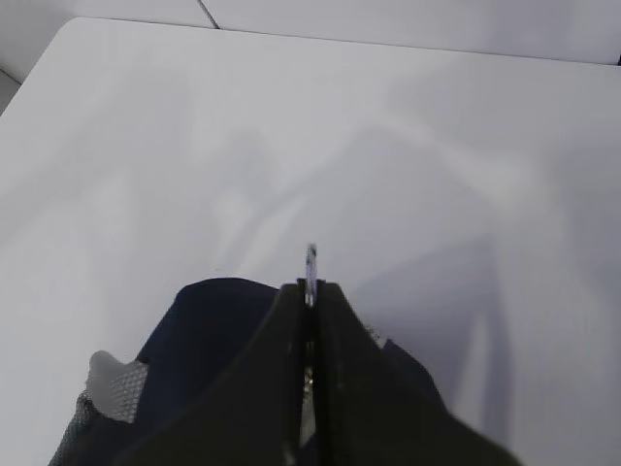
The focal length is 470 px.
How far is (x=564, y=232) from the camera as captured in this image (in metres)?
0.340

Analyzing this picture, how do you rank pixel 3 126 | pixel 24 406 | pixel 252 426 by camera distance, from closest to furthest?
1. pixel 252 426
2. pixel 24 406
3. pixel 3 126

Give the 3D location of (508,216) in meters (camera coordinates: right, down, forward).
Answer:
(0.146, 0.001, 0.357)

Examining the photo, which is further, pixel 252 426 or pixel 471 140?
pixel 471 140

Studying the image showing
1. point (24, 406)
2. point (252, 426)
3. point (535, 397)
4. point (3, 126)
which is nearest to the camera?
point (252, 426)

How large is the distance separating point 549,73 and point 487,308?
20.5cm

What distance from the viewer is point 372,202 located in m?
0.394

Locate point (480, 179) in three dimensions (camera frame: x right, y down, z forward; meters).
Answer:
(0.132, -0.029, 0.375)

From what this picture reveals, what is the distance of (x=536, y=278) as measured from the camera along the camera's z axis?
0.333m

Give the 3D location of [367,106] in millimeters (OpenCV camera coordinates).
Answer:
(50, -100, 437)

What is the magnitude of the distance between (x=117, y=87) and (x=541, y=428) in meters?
0.531

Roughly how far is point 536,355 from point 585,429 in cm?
4.9

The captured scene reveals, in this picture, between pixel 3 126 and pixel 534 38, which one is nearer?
pixel 534 38

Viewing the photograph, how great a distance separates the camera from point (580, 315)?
0.316 m

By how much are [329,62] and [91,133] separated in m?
0.281

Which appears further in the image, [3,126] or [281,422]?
[3,126]

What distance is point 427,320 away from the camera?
1.116 ft

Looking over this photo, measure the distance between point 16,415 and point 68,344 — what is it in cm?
7.2

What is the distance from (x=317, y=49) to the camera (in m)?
0.484

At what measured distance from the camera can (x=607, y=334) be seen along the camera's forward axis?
30.8cm

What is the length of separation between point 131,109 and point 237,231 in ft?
0.716

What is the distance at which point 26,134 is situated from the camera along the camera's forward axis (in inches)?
22.74

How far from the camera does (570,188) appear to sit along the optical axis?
0.352 metres
